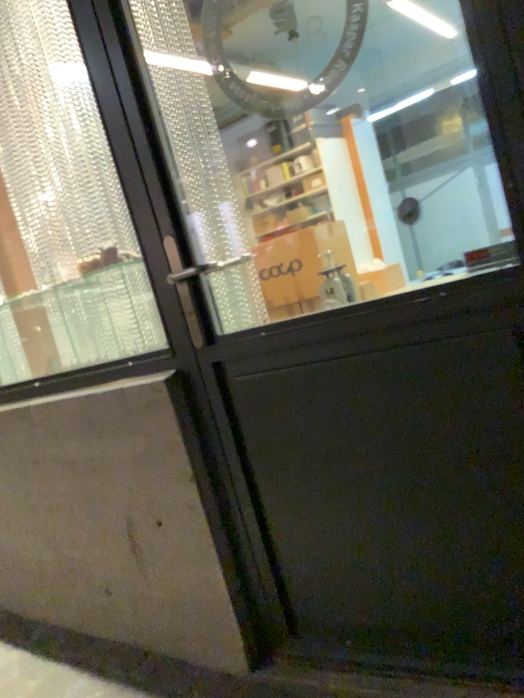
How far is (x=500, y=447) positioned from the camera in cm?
127

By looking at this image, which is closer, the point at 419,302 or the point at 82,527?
the point at 419,302

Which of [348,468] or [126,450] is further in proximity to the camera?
[126,450]

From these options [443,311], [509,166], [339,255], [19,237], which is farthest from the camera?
[339,255]

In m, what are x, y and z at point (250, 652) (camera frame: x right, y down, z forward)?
(-0.03, 0.82, 1.71)

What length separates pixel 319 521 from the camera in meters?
1.54

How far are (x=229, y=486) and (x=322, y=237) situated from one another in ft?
7.79

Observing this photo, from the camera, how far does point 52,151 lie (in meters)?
2.43

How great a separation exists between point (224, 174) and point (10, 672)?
167 centimetres

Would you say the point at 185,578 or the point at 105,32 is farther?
the point at 185,578

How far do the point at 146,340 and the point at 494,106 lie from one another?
1.43 m

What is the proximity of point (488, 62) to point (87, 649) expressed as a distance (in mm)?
1861

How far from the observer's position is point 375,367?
1373 mm

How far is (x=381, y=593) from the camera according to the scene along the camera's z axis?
1.50 m

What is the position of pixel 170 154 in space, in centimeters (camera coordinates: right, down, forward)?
(-24, -51, 167)

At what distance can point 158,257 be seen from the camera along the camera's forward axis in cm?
156

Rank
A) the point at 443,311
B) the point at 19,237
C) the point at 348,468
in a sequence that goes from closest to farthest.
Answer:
the point at 443,311, the point at 348,468, the point at 19,237

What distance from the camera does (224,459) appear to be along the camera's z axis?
163cm

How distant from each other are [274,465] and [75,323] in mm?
1199

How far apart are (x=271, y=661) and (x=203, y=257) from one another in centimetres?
108

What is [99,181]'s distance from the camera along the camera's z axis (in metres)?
2.43

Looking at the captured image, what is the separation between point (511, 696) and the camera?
1.37 m

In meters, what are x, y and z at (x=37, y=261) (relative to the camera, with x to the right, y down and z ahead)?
(-0.92, -0.36, 2.60)
